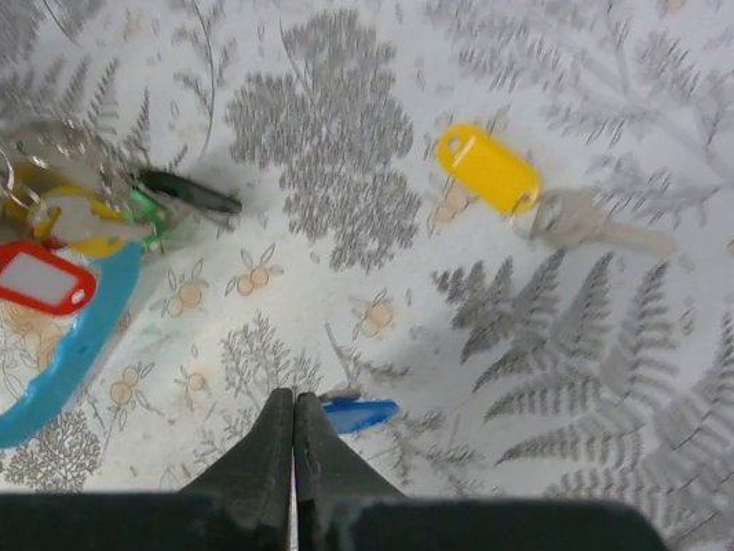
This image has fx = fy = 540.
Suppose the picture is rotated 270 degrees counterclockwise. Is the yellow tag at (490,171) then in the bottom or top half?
Bottom.
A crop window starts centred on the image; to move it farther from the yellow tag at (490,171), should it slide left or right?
Left.
